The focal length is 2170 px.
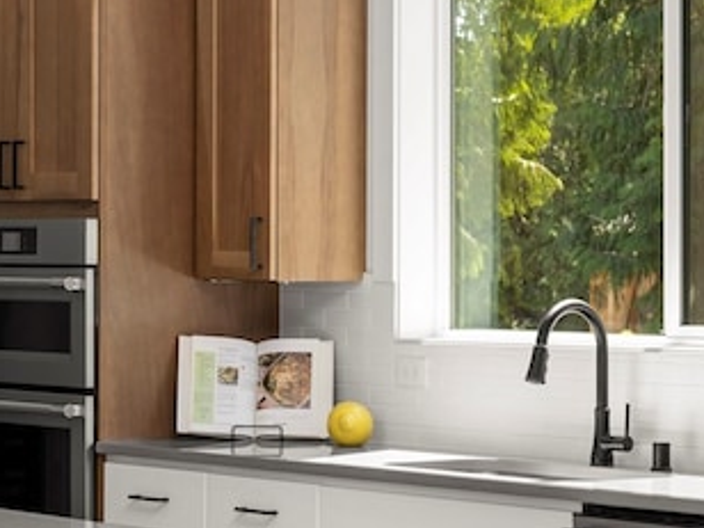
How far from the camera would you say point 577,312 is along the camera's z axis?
5311 millimetres

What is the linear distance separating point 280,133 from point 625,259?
970 mm

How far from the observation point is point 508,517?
4.87 metres

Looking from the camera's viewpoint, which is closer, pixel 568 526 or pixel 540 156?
pixel 568 526

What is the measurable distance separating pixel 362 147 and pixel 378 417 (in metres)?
0.75

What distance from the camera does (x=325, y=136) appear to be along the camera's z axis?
5.92 m

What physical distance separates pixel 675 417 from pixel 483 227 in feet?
3.11

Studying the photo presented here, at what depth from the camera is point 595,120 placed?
573 cm

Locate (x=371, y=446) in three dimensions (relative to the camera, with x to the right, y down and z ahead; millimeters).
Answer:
(52, 493, 5869)

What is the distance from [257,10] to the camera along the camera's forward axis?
229 inches

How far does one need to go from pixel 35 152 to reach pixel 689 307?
1850 millimetres

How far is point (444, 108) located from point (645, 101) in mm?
687

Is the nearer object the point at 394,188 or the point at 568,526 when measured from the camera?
the point at 568,526

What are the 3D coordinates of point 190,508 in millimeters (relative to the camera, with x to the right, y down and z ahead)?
(-418, 634, 5621)

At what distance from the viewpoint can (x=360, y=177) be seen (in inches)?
237

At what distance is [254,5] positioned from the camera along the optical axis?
5821 millimetres

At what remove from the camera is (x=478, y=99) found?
603cm

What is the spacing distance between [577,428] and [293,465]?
2.42 feet

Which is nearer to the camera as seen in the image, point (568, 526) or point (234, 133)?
point (568, 526)

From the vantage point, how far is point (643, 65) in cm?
559

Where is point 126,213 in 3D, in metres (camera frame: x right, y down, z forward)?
(-0.61, -0.14, 5.89)
